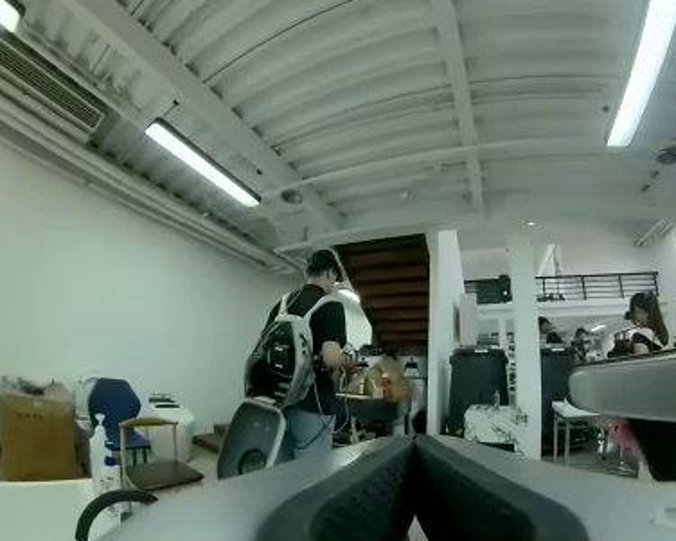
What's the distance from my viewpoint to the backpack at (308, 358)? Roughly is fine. about 4 ft
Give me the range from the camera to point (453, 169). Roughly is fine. about 8 ft
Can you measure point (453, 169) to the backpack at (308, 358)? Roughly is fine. about 7 ft
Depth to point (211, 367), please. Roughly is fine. about 11 ft
